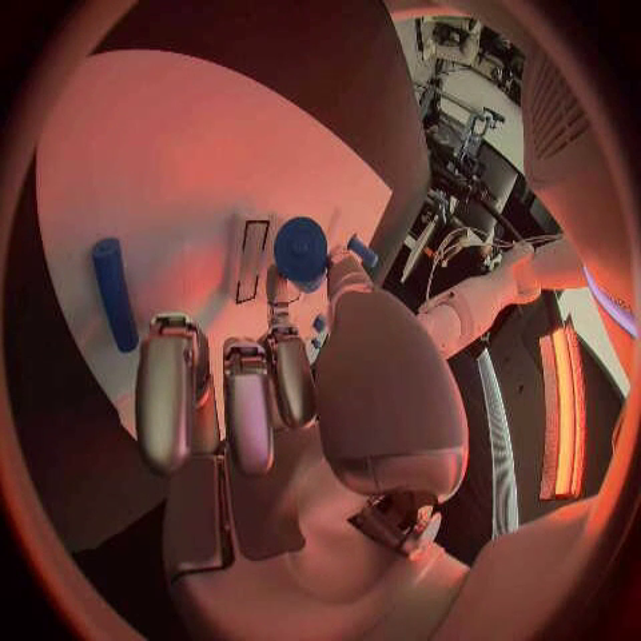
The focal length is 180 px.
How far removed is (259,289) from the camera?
0.468 ft

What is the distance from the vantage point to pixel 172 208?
6.9 cm

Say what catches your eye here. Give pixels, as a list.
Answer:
- blue rod [114, 295]

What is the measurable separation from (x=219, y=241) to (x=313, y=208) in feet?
0.291

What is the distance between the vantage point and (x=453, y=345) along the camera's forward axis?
0.979 ft

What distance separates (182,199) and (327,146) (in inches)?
4.52

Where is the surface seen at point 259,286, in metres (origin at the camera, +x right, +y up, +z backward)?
(-0.045, 0.022, -0.141)

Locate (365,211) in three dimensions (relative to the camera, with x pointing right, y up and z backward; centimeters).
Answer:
(7.1, 12.4, -23.5)

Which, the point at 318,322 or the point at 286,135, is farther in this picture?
the point at 318,322

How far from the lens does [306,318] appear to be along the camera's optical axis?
27.2 cm

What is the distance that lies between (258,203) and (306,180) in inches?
1.79

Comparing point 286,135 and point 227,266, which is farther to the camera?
point 227,266

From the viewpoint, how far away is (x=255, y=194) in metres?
0.104

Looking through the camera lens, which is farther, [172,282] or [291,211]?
[291,211]

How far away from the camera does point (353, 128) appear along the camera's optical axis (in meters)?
0.128

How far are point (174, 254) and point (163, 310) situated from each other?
0.104 feet

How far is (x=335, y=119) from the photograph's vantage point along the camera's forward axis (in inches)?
4.31

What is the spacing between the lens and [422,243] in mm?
1331
